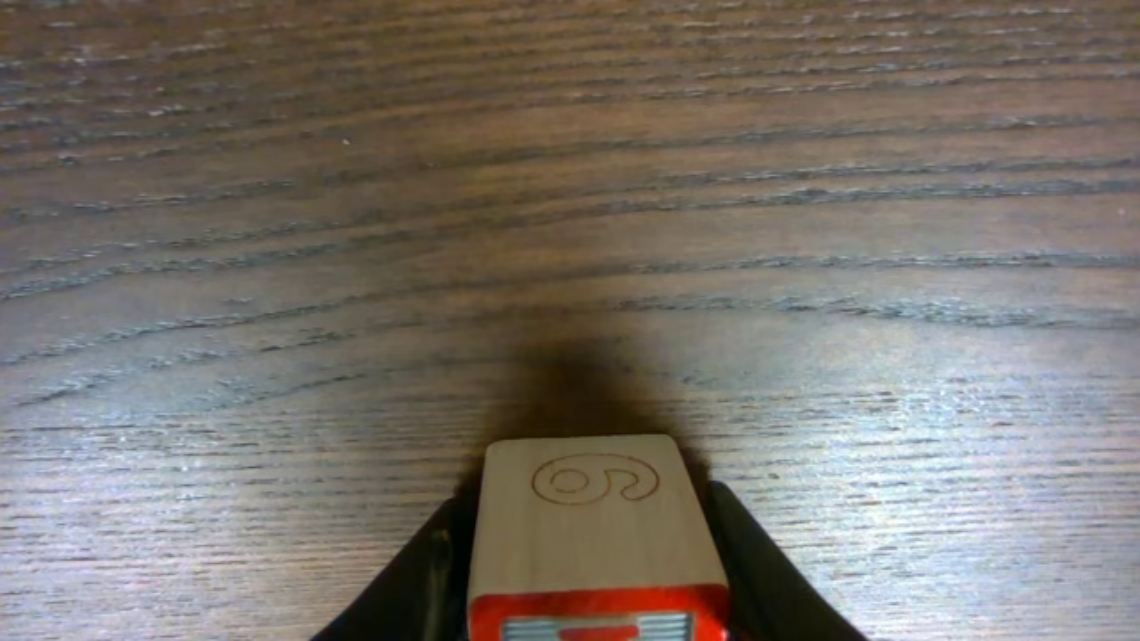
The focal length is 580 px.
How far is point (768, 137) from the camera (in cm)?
7.7
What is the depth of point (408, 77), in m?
0.072
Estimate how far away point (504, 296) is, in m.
0.083
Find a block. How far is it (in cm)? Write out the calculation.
Location: (595, 561)
Endpoints: (476, 537), (711, 537)
Size in pixels = 711 - 476 = 235 px
Actual size ≈ 3.1 cm
Distance = focal length × actual size / size in pixels = 580 × 3.1 / 235 = 7.7 cm
